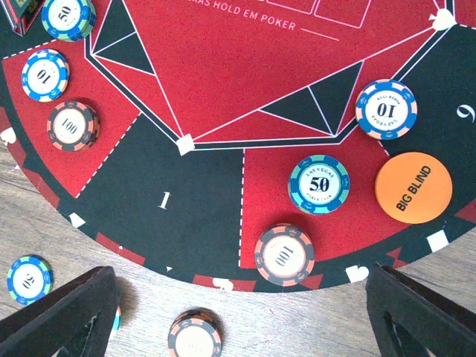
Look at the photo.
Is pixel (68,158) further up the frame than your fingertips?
Yes.
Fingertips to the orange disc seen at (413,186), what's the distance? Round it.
It's 16 cm.
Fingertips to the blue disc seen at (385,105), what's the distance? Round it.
It's 17 cm.
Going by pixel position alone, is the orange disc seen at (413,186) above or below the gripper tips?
The orange disc seen at (413,186) appears above the gripper tips in the image.
